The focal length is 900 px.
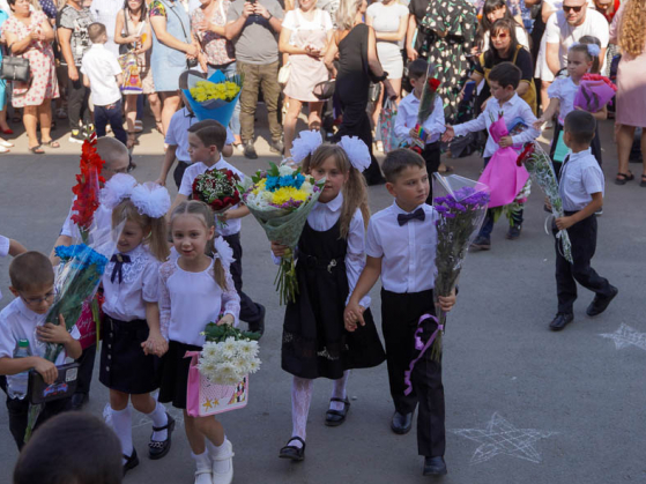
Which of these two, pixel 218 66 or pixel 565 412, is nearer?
pixel 565 412

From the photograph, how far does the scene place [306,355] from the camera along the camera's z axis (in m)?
4.97

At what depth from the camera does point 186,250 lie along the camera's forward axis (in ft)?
14.7

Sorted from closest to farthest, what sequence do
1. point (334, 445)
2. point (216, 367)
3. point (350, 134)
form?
point (216, 367)
point (334, 445)
point (350, 134)

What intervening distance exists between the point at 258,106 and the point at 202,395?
10.2 metres

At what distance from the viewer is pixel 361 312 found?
16.0 feet

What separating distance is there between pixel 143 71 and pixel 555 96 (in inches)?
214

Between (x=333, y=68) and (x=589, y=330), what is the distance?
540 cm

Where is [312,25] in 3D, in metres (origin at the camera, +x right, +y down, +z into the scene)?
(-0.13, -2.61, 10.88)

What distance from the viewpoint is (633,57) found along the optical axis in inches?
385

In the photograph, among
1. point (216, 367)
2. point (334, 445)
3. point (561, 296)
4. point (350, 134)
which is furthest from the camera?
point (350, 134)

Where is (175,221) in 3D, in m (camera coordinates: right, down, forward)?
(-0.74, -0.10, 4.50)

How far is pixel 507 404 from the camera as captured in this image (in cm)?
562

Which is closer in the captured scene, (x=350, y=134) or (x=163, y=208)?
(x=163, y=208)

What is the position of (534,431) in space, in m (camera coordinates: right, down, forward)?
(1.21, 1.09, 5.31)

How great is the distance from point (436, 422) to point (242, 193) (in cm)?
167

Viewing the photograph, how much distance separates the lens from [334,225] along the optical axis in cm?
500

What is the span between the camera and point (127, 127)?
11.9 m

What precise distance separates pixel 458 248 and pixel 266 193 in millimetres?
1021

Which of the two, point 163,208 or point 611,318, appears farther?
point 611,318

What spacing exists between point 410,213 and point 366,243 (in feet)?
0.92

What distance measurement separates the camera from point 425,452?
15.7ft

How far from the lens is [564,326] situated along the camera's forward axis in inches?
263
